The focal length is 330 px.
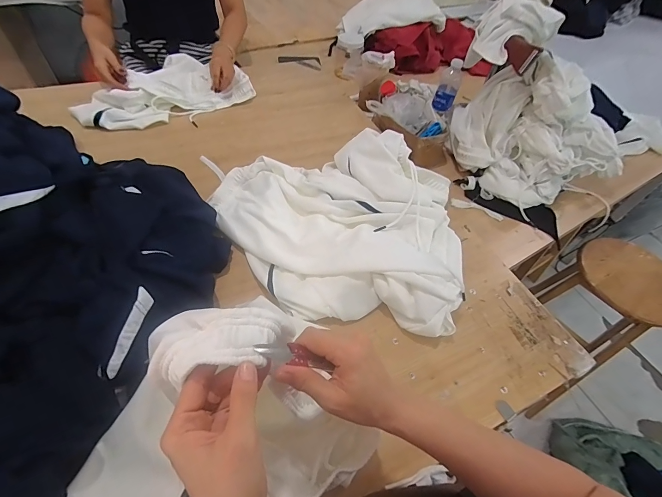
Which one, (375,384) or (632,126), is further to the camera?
(632,126)

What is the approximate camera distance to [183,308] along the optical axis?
502mm

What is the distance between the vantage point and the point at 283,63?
114.3cm

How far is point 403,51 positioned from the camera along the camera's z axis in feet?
3.990

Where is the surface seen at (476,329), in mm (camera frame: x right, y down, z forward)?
(258, 144, 585)

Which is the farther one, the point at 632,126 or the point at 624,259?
the point at 632,126

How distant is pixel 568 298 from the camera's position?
167.2cm

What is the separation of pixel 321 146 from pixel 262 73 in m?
0.452

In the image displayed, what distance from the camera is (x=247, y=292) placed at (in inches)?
23.54

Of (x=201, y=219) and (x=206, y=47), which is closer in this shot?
(x=201, y=219)

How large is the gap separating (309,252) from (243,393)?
381 millimetres

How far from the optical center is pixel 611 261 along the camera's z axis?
35.78 inches

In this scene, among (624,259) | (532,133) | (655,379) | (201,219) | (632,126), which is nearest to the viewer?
(201,219)

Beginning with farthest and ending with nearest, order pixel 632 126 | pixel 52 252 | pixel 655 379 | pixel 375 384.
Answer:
1. pixel 655 379
2. pixel 632 126
3. pixel 52 252
4. pixel 375 384

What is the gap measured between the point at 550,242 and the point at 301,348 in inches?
29.81

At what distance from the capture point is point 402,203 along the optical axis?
2.165 feet

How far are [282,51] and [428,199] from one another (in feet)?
3.016

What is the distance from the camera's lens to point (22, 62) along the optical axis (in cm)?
149.3

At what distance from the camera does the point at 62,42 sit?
1.802 m

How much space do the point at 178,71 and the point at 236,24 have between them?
244 millimetres

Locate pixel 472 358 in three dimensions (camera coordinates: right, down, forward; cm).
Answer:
(23.9, 18.6, 55.6)

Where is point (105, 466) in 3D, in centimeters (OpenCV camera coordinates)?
(-28.4, 27.4, 41.5)

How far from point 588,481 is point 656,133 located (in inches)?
48.76
